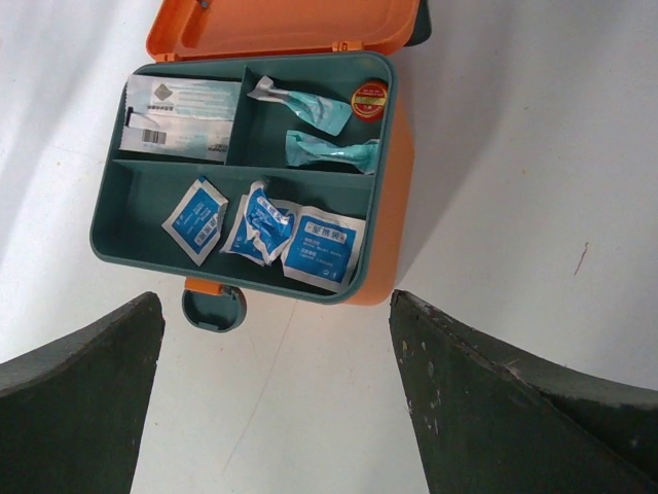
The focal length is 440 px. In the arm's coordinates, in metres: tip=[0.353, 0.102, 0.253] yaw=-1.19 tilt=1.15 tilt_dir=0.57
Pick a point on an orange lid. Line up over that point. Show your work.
Orange lid: at (202, 28)
Spot straight below the gripper: (391, 330)
Gap right in the picture ≈ -0.132 m
Gap up in the picture ≈ 0.257 m
Picture right, in the arm's axes = (cos(yaw), sin(yaw)) = (cos(-1.19), sin(-1.19)) = (0.372, -0.928)
Picture up, in the arm's axes = (-sin(yaw), cos(yaw)) = (0.928, 0.372)
Move = gap right × picture right + gap up × picture up = -0.132 × (0.372, -0.928) + 0.257 × (0.928, 0.372) = (0.189, 0.218) m
New position = tip + move = (0.353, 0.102) + (0.189, 0.218) = (0.542, 0.320) m
Distance to move = √(0.189² + 0.218²) = 0.289 m
Lined up to begin with (within 0.02 m)? 0.289 ≥ 0.02, so no
